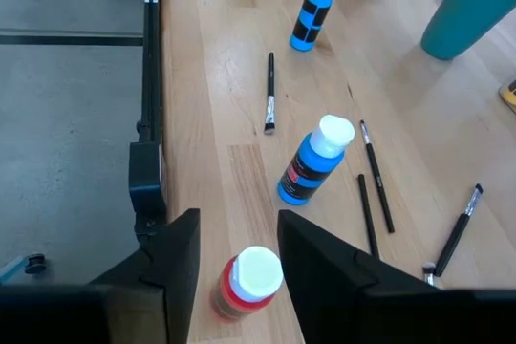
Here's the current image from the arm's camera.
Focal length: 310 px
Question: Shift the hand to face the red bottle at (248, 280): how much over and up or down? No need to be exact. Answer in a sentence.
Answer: Move 0 inches to the right and 2 inches down to align with the red bottle at (248, 280).

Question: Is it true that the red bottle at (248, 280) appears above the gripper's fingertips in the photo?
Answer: No.

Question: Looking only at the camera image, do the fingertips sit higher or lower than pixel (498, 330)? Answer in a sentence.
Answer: In the camera image, the fingertips appear higher than pixel (498, 330).

